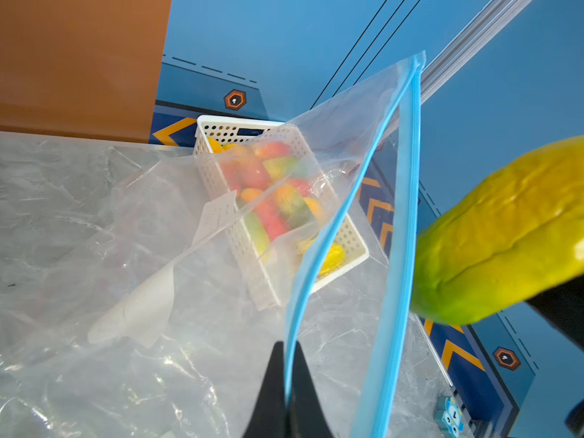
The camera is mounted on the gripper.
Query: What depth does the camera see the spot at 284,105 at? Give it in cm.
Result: Somewhere near 53.2 centimetres.
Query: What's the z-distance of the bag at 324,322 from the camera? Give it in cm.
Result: 47.0 centimetres from the camera.
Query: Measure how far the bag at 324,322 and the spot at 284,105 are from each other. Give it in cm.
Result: About 42.8 centimetres, straight-line.
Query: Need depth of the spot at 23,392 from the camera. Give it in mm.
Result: 242 millimetres or so.
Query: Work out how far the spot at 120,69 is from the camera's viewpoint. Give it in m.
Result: The camera is 0.346 metres from the spot at 120,69.
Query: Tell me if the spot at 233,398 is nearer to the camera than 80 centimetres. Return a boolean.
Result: True
